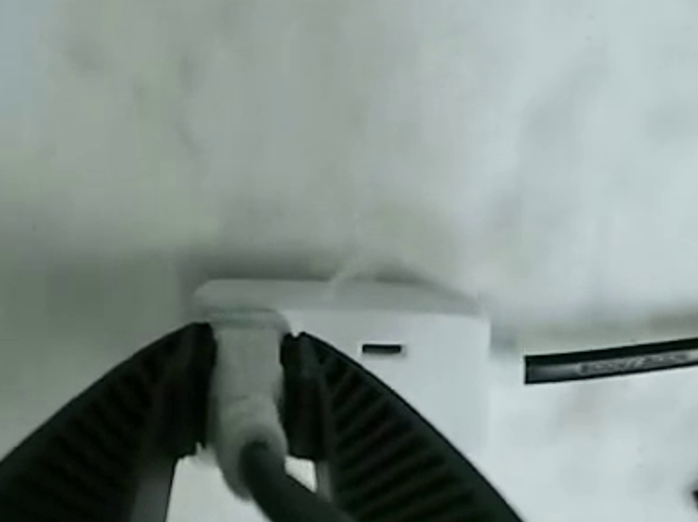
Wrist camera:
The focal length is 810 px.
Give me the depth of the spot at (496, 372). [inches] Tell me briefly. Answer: Somewhere near 5.8 inches.
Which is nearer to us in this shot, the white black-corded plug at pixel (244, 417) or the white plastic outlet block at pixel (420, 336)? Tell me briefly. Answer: The white black-corded plug is nearer the lens.
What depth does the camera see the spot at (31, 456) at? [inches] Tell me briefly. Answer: 3.8 inches, roughly.
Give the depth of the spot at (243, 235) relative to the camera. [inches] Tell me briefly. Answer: I'd say 5.4 inches.
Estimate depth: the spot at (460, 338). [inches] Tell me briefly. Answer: 5.4 inches or so.
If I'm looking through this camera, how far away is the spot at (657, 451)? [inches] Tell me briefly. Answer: 6.1 inches from the camera.
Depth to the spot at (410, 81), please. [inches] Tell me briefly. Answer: Roughly 5.2 inches from the viewpoint.
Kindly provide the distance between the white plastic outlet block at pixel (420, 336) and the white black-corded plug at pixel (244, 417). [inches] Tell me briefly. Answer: About 1.5 inches, straight-line.
